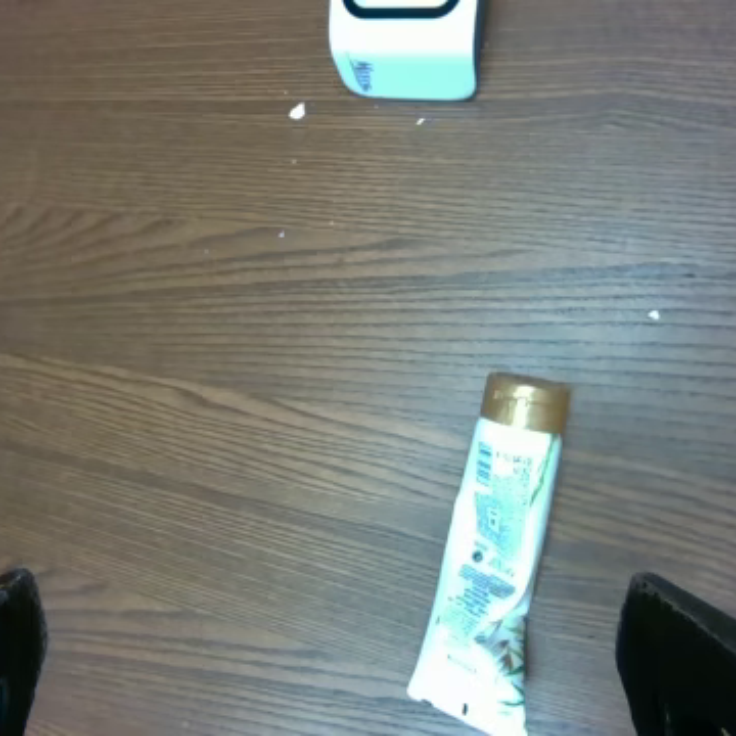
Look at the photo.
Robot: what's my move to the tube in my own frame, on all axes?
Right by 3.2 inches / down by 10.1 inches / forward by 8.0 inches.
